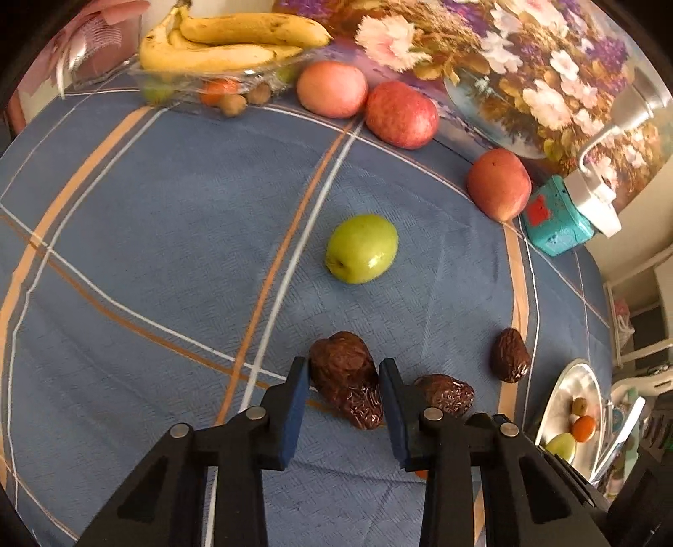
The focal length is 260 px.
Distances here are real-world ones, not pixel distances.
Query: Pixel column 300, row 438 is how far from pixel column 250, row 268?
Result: 104 millimetres
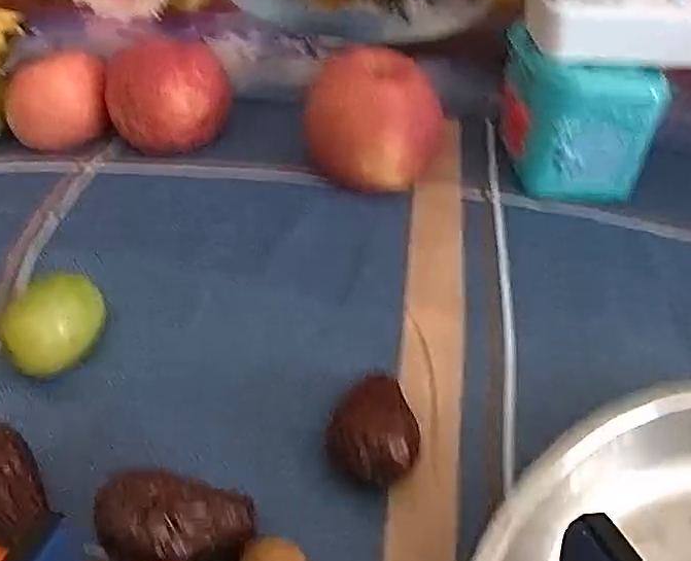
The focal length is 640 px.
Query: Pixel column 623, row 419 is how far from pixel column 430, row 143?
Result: 180 millimetres
